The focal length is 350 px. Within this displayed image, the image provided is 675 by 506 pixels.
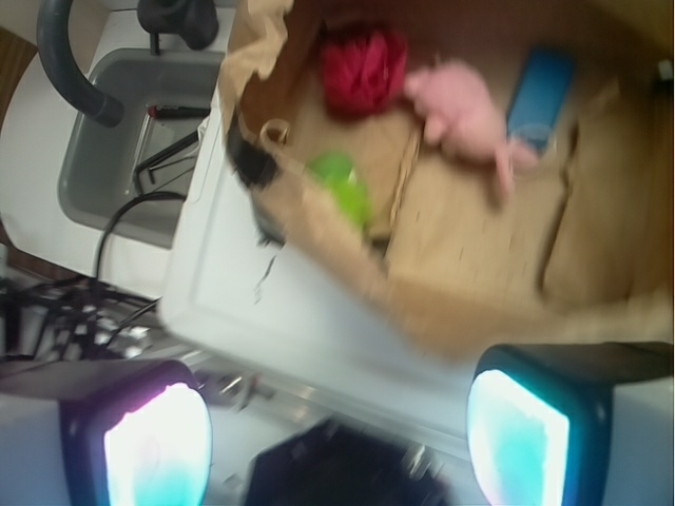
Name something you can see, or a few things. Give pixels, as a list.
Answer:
- grey tray (115, 148)
- pink bunny (456, 103)

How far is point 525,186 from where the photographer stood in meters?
0.231

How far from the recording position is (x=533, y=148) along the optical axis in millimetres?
225

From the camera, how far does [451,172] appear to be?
0.244 metres

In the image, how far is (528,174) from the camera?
232 millimetres
